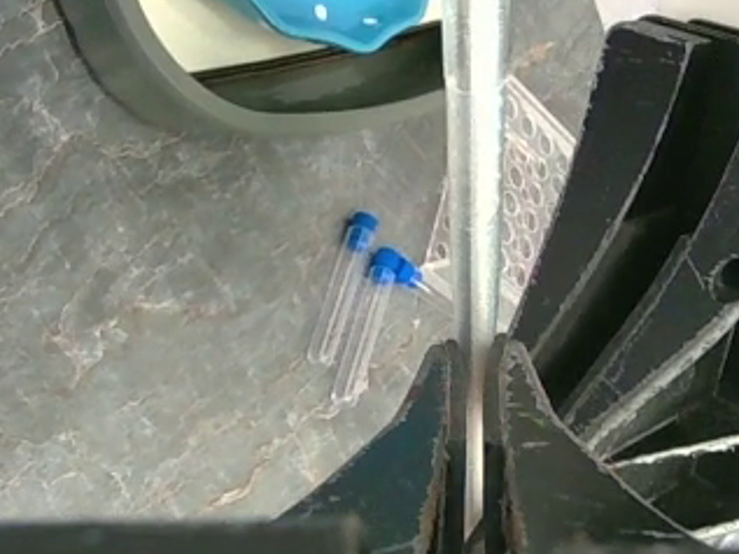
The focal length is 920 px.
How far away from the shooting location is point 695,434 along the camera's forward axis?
18.5 cm

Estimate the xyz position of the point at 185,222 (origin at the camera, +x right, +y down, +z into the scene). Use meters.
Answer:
(-0.078, -0.024, 0.406)

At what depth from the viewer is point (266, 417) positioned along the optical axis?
41.7 centimetres

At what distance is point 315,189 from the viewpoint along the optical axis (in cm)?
46.1

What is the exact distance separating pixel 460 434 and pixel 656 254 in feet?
0.332

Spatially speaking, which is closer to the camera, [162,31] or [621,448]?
[621,448]

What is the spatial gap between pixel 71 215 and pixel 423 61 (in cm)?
22.4

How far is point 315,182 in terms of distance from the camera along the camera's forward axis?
18.19 inches

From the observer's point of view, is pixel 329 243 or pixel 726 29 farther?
pixel 329 243

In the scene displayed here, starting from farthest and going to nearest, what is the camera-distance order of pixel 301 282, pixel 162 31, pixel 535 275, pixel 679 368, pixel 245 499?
1. pixel 301 282
2. pixel 245 499
3. pixel 162 31
4. pixel 535 275
5. pixel 679 368

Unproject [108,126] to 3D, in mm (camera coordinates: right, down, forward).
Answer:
(-105, -62, 387)

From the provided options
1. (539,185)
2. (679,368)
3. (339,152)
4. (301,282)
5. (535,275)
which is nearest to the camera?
(679,368)

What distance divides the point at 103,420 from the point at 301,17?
18.5 cm

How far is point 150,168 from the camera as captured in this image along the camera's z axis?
398 mm

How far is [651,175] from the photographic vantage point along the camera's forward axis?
0.600 feet

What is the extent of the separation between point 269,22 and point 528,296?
0.753ft

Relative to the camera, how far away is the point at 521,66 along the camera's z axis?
0.609 metres

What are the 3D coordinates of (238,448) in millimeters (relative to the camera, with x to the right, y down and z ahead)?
(-54, 73, 404)

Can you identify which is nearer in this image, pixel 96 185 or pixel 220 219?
pixel 96 185

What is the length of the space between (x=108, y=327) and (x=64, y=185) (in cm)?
5.8

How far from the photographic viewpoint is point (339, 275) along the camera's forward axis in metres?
0.461

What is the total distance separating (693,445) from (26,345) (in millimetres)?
252

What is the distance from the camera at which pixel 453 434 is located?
0.105m
